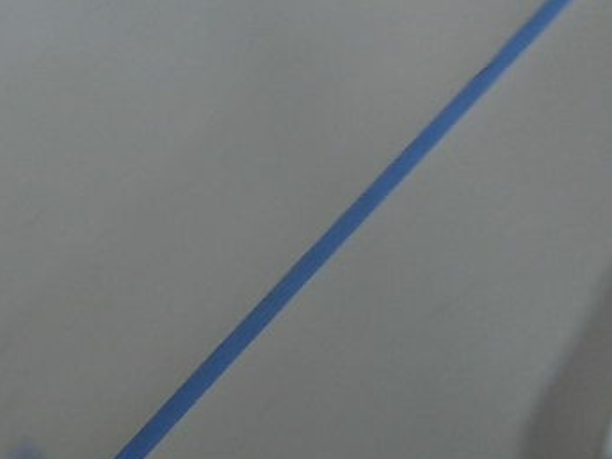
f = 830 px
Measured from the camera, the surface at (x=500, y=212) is 439 mm away.
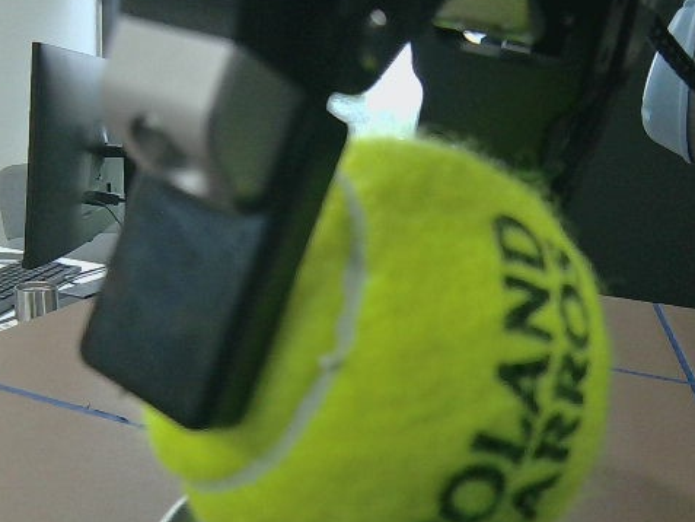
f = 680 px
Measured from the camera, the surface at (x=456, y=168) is 89 mm away.
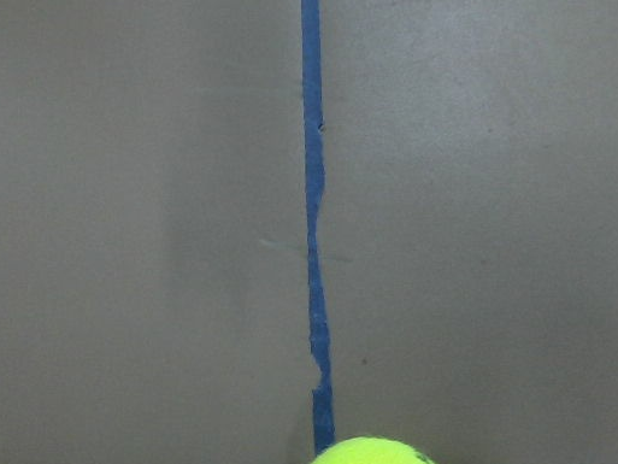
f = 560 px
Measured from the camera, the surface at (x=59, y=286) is 302 mm away.
